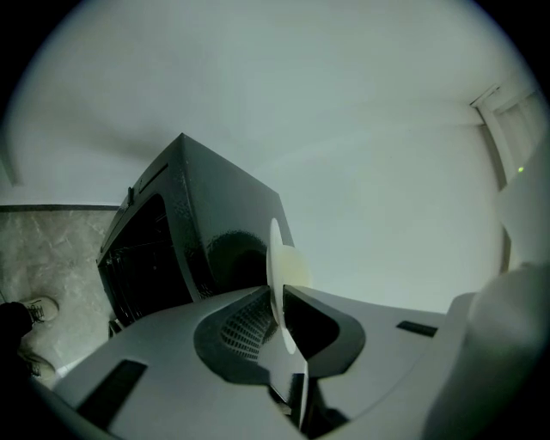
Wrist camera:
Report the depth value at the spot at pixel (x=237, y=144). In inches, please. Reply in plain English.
In camera coordinates, the spot at pixel (x=237, y=144) has a depth of 19.5 inches.

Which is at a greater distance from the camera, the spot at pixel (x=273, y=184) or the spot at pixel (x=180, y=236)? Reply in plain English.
Comparing the spot at pixel (x=180, y=236) and the spot at pixel (x=273, y=184), the more distant object is the spot at pixel (x=273, y=184).

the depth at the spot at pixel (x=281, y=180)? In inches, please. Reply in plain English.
The spot at pixel (x=281, y=180) has a depth from the camera of 20.1 inches.

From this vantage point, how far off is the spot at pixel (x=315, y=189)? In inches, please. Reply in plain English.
The distance from the camera to the spot at pixel (x=315, y=189) is 19.7 inches.

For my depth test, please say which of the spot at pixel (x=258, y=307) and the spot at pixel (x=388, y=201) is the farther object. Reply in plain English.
Comparing the spot at pixel (x=388, y=201) and the spot at pixel (x=258, y=307), the more distant object is the spot at pixel (x=388, y=201).

